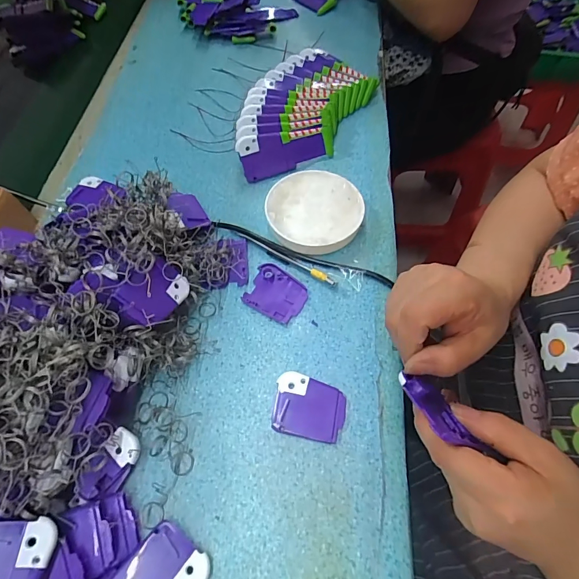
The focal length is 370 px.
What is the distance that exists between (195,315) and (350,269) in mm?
167

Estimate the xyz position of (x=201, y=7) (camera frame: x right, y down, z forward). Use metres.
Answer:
(-0.150, -0.477, 0.609)

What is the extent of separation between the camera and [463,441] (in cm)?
23.5

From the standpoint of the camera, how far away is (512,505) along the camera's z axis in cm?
21.1

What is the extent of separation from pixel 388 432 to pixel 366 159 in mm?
327

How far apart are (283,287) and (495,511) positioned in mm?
246

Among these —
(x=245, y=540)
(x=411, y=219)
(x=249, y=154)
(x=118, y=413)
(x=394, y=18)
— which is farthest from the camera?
(x=411, y=219)

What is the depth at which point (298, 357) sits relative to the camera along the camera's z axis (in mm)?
360

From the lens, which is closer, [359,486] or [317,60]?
[359,486]

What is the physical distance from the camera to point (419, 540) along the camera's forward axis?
34.9cm

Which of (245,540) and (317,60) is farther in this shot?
(317,60)

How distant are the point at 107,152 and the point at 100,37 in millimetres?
347

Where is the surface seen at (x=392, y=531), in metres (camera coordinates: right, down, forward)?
(0.078, 0.184, 0.294)

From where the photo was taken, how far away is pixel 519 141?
154.3 cm

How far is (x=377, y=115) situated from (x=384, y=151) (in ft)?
0.242

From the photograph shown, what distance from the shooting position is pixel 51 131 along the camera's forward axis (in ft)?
2.389

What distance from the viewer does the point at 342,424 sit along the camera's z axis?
328 mm

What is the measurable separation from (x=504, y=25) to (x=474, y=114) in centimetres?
16.8

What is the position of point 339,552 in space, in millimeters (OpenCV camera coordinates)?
(37, 197, 289)

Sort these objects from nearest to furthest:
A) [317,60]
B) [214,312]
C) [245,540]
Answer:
[245,540] → [214,312] → [317,60]

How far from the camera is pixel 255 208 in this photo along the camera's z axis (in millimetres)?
444

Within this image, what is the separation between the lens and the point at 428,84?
70.5 centimetres

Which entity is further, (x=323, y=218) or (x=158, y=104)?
(x=158, y=104)
